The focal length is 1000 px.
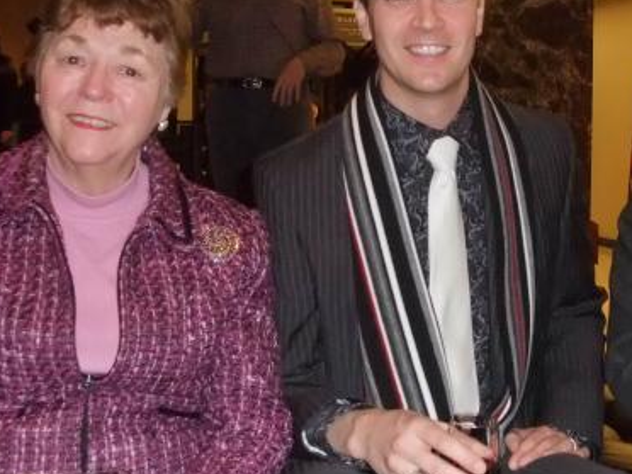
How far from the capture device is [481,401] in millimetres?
1971

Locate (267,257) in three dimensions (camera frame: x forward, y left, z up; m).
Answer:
(1.89, 0.09, -0.04)

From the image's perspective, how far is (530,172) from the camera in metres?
2.10

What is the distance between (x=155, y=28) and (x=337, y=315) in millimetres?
628

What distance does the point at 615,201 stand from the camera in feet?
31.7

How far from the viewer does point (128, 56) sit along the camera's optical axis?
5.92 feet

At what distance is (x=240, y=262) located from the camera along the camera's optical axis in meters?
1.83

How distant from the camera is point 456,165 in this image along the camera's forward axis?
2.03m

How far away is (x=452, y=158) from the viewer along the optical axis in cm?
203

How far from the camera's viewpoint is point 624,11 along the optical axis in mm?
9273

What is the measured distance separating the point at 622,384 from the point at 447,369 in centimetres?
37

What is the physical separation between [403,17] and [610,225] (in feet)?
26.9

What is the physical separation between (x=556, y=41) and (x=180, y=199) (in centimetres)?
232

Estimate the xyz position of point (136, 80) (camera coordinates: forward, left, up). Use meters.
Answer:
(1.81, 0.31, 0.27)

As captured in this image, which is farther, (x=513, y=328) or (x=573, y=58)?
(x=573, y=58)

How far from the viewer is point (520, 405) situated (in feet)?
6.60

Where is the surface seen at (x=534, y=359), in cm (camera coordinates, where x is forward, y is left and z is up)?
(203, -45, -25)

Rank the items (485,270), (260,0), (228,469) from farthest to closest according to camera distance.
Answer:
1. (260,0)
2. (485,270)
3. (228,469)

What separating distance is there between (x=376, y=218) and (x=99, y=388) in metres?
0.59

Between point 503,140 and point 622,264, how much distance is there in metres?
0.36

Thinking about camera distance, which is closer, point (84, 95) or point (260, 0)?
point (84, 95)

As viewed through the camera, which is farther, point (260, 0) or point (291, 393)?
point (260, 0)

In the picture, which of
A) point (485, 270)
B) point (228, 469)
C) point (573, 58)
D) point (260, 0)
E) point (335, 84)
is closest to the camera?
point (228, 469)
